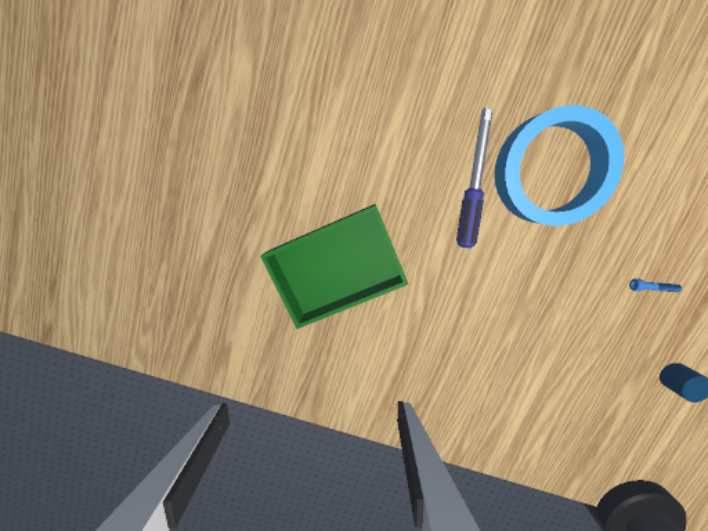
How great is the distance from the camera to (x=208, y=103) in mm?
300

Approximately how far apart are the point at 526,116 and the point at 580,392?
0.30 m

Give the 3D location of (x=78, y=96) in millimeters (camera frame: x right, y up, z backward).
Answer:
(-256, 157, -302)

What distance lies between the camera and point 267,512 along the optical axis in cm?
153.7

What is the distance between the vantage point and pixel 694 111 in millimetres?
291

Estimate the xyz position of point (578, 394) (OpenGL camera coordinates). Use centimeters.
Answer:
(24.8, -14.3, -35.8)

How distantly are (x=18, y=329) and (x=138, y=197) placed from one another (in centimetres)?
21.2

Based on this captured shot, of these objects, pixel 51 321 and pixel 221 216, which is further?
pixel 51 321

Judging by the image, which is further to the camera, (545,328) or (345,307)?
(545,328)

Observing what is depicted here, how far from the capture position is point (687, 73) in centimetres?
28.5

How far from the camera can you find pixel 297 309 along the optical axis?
0.33m

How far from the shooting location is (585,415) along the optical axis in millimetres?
363

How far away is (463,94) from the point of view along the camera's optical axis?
0.961ft

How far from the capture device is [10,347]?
1375mm

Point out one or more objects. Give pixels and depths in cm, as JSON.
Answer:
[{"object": "cylinder", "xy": [685, 382], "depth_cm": 32.3}, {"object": "tray", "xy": [335, 267], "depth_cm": 32.9}, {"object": "bolt", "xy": [653, 286], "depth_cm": 31.8}, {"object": "screwdriver", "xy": [473, 192], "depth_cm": 29.5}]

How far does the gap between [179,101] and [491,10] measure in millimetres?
288

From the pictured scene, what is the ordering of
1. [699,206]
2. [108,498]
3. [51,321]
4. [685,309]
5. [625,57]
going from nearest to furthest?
1. [625,57]
2. [699,206]
3. [685,309]
4. [51,321]
5. [108,498]

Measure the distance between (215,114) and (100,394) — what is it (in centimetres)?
164.1
